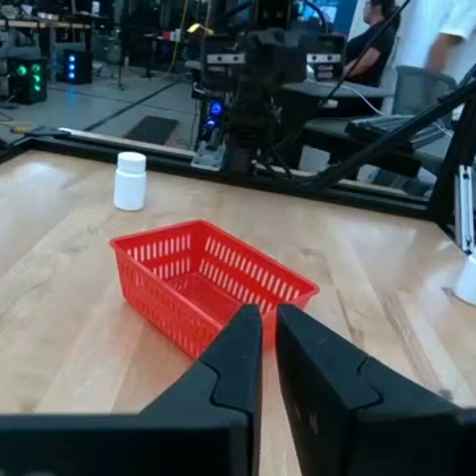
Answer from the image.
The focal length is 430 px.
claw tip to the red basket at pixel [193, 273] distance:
13.4 inches
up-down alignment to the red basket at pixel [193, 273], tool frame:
5.0 inches down
